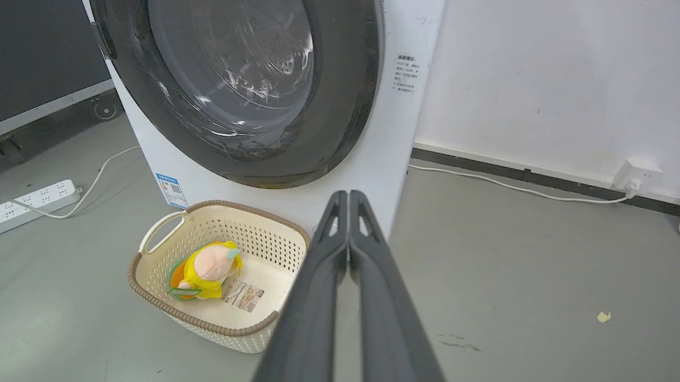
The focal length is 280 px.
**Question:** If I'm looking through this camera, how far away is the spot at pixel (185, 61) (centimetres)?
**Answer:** approx. 50 centimetres

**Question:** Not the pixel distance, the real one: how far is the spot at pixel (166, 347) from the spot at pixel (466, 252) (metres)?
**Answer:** approx. 0.71 metres

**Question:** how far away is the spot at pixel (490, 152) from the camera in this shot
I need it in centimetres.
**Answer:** approx. 94 centimetres

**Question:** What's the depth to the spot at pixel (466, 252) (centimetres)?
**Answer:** approx. 74 centimetres

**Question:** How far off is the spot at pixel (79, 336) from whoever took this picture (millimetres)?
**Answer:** approx. 548 millimetres

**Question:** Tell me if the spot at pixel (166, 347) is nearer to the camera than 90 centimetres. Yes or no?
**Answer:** yes

